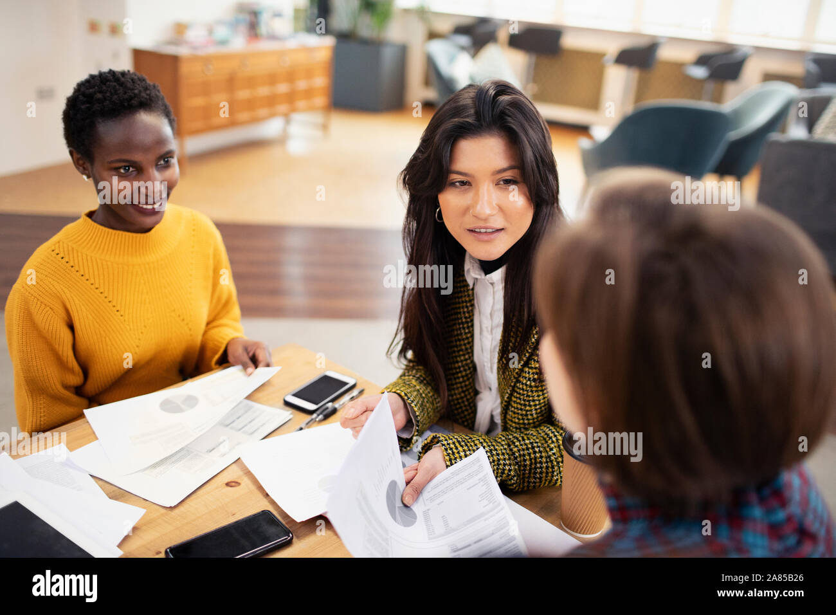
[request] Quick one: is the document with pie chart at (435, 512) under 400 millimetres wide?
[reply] Yes.
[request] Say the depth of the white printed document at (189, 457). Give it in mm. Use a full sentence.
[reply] In this image, the depth of the white printed document at (189, 457) is roughly 1208 millimetres.
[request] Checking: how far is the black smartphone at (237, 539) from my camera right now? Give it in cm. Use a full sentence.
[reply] The range from the camera to the black smartphone at (237, 539) is 107.0 centimetres.
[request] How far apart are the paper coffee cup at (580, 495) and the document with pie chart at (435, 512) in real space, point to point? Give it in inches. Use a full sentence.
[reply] The 3D distance between the paper coffee cup at (580, 495) and the document with pie chart at (435, 512) comes to 6.4 inches.
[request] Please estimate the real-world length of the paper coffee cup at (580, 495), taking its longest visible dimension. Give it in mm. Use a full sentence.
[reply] Measured end to end, the paper coffee cup at (580, 495) is approximately 119 millimetres.
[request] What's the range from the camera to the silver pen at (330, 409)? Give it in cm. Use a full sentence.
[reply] The silver pen at (330, 409) has a depth from the camera of 132.8 centimetres.
